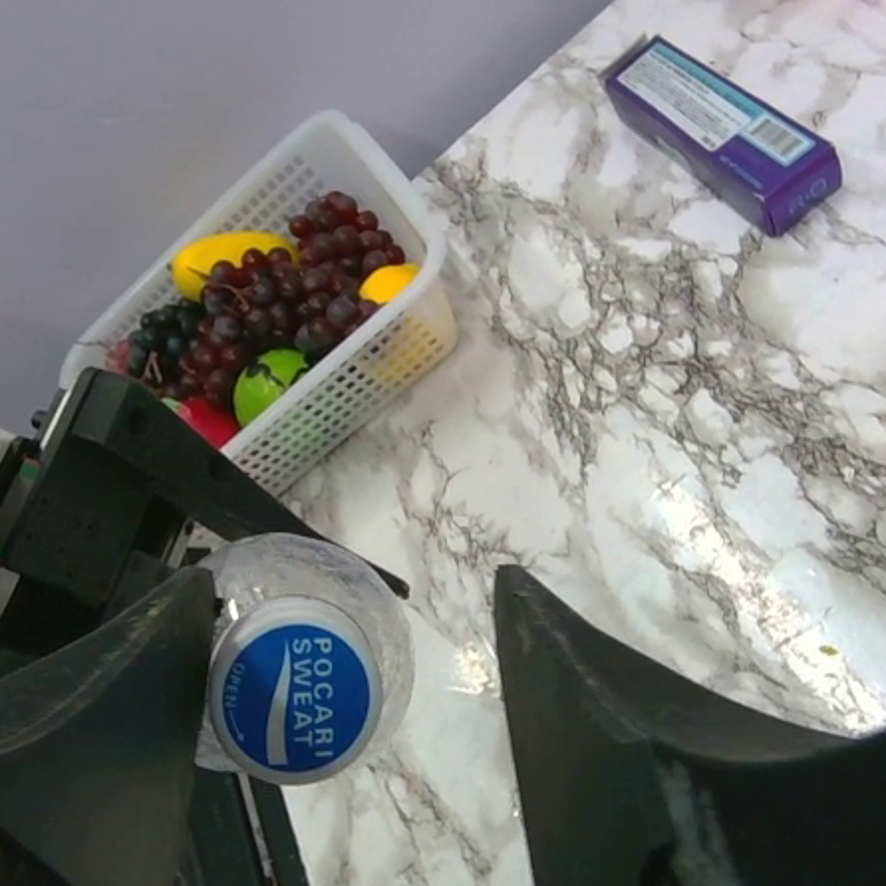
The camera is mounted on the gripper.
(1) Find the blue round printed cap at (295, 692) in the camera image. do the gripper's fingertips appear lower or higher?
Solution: In the camera image, the gripper's fingertips appear higher than the blue round printed cap at (295, 692).
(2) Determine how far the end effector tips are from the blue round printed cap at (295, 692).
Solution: Close to 0.026 m.
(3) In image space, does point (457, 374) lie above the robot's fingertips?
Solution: Yes.
